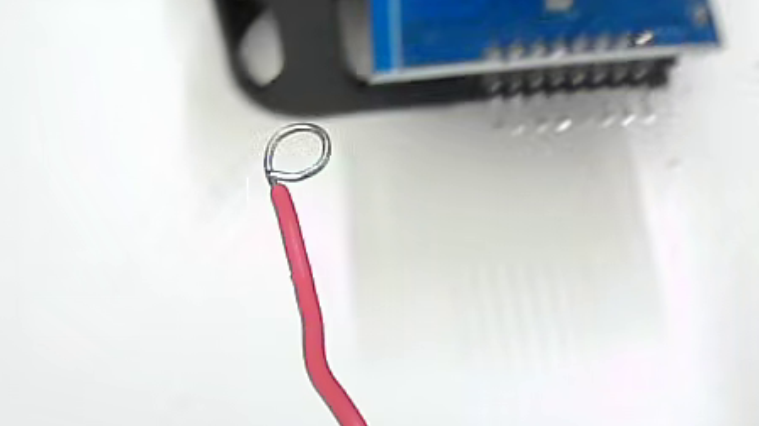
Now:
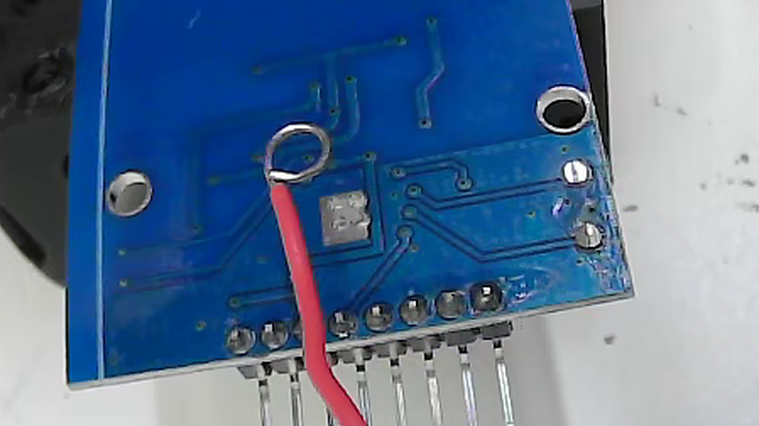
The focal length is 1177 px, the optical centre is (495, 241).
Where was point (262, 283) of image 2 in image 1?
[508, 26]
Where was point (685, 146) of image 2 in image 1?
[727, 47]
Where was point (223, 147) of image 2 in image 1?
out of view
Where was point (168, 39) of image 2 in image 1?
out of view
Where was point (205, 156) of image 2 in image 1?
out of view
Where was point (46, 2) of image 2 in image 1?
out of view
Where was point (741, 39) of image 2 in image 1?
out of view
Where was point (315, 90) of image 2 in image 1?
out of view
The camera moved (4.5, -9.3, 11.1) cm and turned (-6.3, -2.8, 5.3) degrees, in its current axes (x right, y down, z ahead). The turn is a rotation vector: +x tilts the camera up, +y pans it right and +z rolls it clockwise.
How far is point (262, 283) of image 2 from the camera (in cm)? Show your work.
Same point in image 1: (508, 26)
Lens distortion: small
With the camera's turn undone = (508, 26) rotated by (6.3, 2.8, -5.3) degrees = (540, -114)
Parallax in y = -114 - 283 = -397 px
Pixels from centre = -114 - 241 = -355 px
Depth = (focal length * move down - pixels from centre * move ahead) / parallax = (1177 * (-9.3) - (-355) * 11.1) / (-397) = (-10946.1 - (-3940.5)) / (-397) = -7005.6 / (-397) = 17.6 cm
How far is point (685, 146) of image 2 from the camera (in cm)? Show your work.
Same point in image 1: (727, 47)
Lens distortion: small
With the camera's turn undone = (727, 47) rotated by (6.3, 2.8, -5.3) degrees = (768, -116)
Parallax in y = -116 - 146 = -262 px
Pixels from centre = -116 - 241 = -357 px
Depth = (focal length * move down - pixels from centre * move ahead) / parallax = (1177 * (-9.3) - (-357) * 11.1) / (-262) = (-10946.1 - (-3962.7)) / (-262) = -6983.4 / (-262) = 26.7 cm
